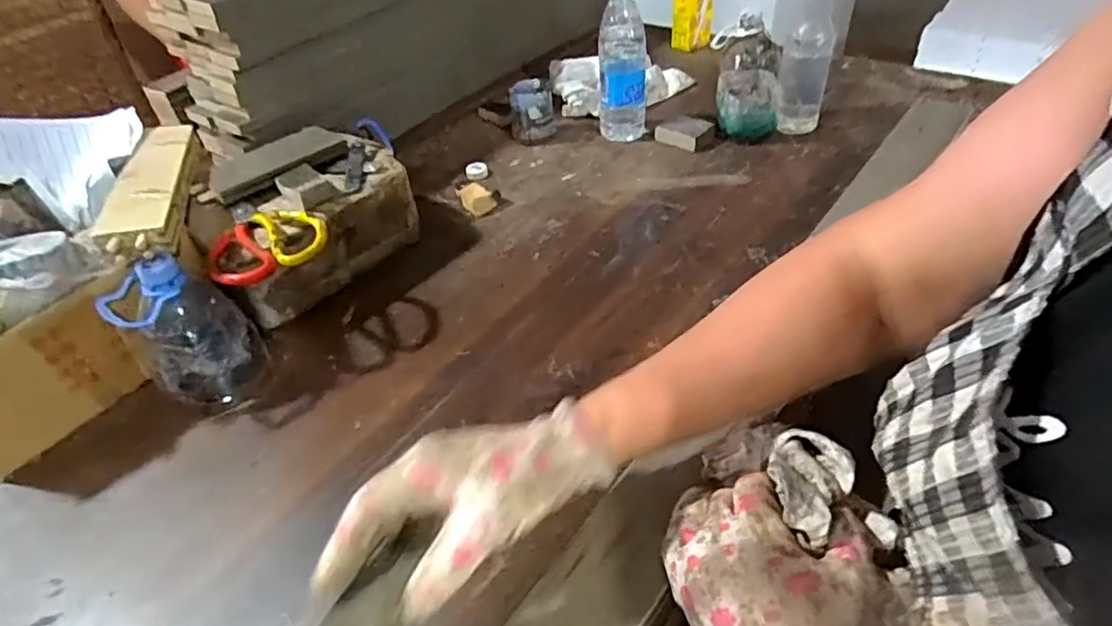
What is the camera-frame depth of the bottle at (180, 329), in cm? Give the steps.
Edge pixels: (131, 266), (252, 395)
Real span across the line of sight ≈ 16.3 cm
Span in the image = sqrt((252 - 131)^2 + (395 - 266)^2) = 177 px
Focal length ≈ 630 px
Depth = focal length * real span / span in the image = 630 * 16.3 / 177 = 58.0 cm
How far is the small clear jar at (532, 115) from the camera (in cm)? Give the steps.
Edge pixels: (532, 78), (532, 145)
Real span across the line of sight ≈ 9.8 cm
Span in the image = 145 - 78 = 67 px
Depth = focal length * real span / span in the image = 630 * 9.8 / 67 = 92.1 cm
